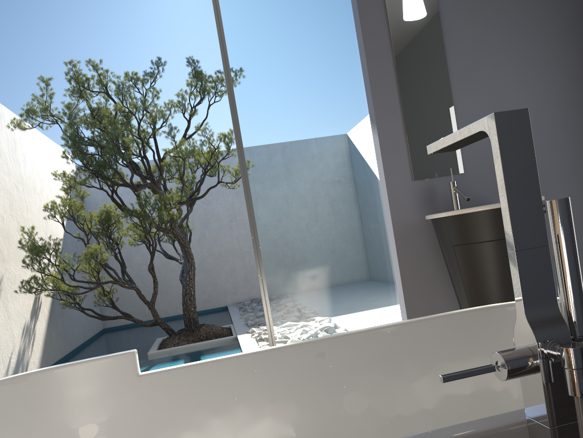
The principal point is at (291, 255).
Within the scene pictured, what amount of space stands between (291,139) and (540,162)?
170 cm

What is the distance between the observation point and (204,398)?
4.96ft

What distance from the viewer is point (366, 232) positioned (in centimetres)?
334

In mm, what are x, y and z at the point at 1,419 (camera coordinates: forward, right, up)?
(1364, -786, -443)

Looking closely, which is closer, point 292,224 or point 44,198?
point 292,224

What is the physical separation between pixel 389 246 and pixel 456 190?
22.0 inches

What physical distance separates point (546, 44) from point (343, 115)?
1.48m

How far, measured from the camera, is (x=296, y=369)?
1558 mm

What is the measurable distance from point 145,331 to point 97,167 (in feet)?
11.2

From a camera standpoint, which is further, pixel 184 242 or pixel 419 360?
pixel 184 242

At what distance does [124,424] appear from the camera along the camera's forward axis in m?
1.47

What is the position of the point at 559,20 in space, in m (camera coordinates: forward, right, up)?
(3.44, 1.83, 1.60)

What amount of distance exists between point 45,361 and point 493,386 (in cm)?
532

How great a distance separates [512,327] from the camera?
1636mm

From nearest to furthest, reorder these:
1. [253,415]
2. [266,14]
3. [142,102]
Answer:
[253,415]
[266,14]
[142,102]

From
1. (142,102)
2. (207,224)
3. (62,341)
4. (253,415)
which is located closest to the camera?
(253,415)

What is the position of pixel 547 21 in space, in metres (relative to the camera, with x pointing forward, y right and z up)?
(3.42, 1.74, 1.59)

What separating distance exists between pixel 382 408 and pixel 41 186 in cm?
627

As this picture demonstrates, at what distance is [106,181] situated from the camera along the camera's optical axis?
521 centimetres

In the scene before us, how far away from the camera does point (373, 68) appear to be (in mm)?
3226

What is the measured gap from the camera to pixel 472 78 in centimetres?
334

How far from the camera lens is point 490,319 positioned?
1645 mm
